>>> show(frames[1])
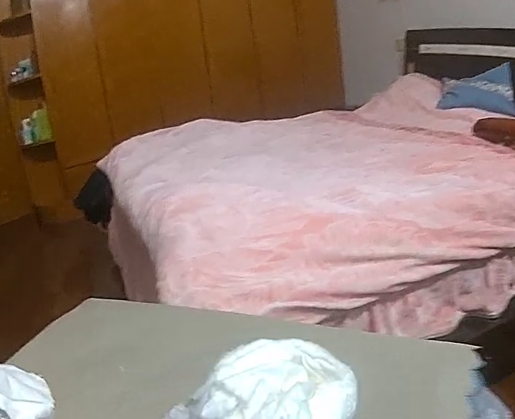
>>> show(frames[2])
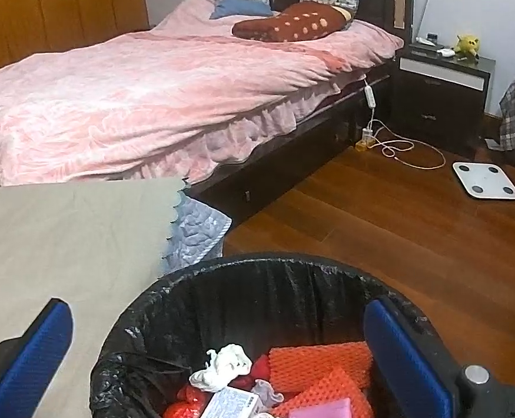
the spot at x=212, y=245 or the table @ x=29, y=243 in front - The table @ x=29, y=243
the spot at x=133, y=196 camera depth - 23 inches
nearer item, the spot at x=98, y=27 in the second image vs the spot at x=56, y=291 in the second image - The spot at x=56, y=291 in the second image
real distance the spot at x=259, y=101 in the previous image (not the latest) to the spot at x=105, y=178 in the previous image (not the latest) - 76 inches
